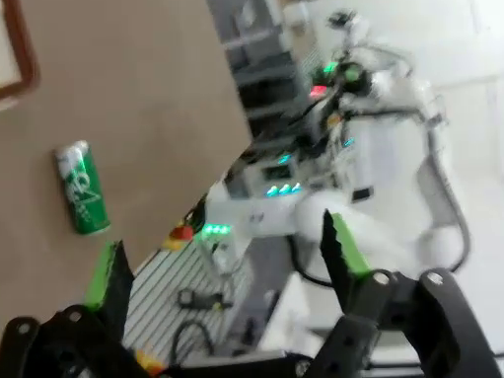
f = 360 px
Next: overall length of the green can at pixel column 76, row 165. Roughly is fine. 13cm
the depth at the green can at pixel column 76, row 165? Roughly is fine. 49cm
